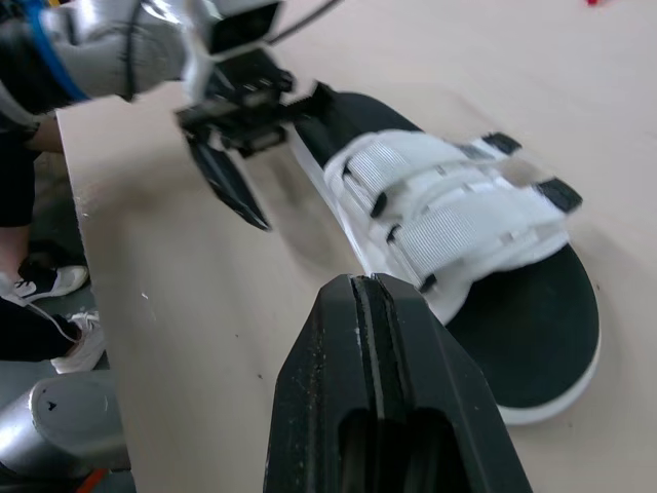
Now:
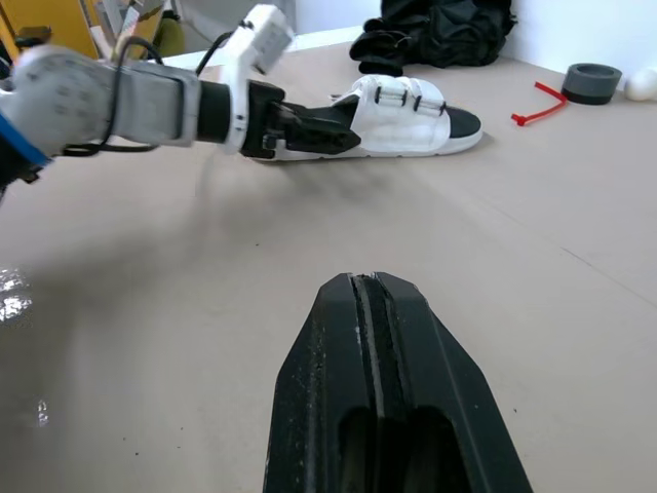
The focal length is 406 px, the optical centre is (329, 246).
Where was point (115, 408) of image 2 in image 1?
[224, 309]
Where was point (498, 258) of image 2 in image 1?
[581, 157]
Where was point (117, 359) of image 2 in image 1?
[216, 268]
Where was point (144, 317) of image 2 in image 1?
[233, 230]
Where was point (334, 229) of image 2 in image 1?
hidden
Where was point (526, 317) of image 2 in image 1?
[615, 213]
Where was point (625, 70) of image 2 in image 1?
out of view
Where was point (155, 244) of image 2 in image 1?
hidden
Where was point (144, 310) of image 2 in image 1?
[231, 224]
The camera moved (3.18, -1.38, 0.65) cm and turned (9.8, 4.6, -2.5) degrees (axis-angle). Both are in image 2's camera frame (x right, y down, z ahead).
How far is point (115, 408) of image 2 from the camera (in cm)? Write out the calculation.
In image 1: (224, 309)
Lens distortion: small
Without the rotation = (224, 309) rotated by (-9.8, -4.6, 2.5) degrees = (179, 380)
Shift in x = 179 - 115 = 64 px
Pixels from centre = 179 - 329 = -150 px
Depth = (focal length * move right - pixels from centre * move ahead) / shift = (406 * 3.18 - (-150) * 0.65) / 64 = (1291.08 - (-97.5)) / 64 = 1388.58 / 64 = 21.7 cm
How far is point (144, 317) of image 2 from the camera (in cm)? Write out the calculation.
In image 1: (233, 230)
Lens distortion: small
Without the rotation = (233, 230) rotated by (-9.8, -4.6, 2.5) degrees = (196, 295)
Shift in x = 196 - 144 = 52 px
Pixels from centre = 196 - 329 = -133 px
Depth = (focal length * move right - pixels from centre * move ahead) / shift = (406 * 3.18 - (-133) * 0.65) / 52 = (1291.08 - (-86.45)) / 52 = 1377.53 / 52 = 26.5 cm
